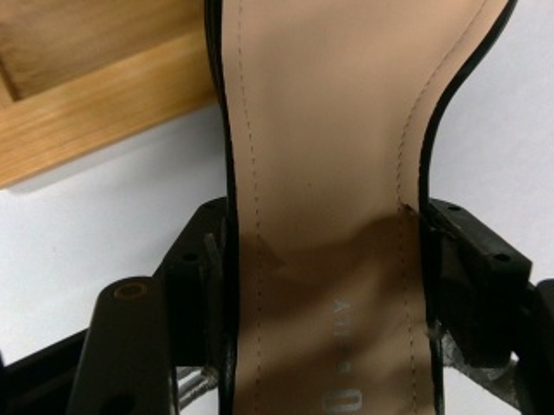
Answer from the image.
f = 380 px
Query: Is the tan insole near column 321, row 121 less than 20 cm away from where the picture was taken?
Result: Yes
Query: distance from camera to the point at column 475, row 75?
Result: 12.5 cm
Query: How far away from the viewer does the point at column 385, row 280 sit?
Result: 8.5 cm
